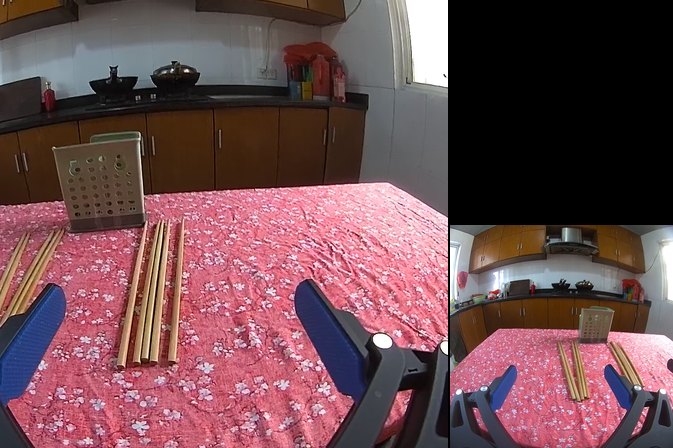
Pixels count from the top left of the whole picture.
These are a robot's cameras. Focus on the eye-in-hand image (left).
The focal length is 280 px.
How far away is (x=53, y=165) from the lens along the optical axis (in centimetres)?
130.8

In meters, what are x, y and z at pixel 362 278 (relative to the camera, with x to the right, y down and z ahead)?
(0.179, 0.070, 0.318)

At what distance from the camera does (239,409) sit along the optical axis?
17.8cm

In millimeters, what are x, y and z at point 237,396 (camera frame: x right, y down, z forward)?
(16, 136, 189)

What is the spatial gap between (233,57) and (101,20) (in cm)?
104.0

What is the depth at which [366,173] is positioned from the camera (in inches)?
73.98

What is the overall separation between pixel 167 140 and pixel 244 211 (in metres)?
1.108

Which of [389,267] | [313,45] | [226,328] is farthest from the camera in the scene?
[313,45]

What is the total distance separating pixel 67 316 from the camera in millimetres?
243

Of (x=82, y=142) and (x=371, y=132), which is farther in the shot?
(x=371, y=132)

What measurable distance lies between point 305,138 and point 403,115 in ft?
2.373

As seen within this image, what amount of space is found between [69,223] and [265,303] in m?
0.350

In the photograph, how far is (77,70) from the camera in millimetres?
1550

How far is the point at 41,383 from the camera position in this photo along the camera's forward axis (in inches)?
6.59

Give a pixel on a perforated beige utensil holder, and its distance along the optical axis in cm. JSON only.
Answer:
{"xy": [103, 187], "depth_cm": 38.1}

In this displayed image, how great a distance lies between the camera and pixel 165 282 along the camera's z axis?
310mm

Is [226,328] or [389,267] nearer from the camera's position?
[226,328]

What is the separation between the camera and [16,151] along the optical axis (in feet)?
3.924
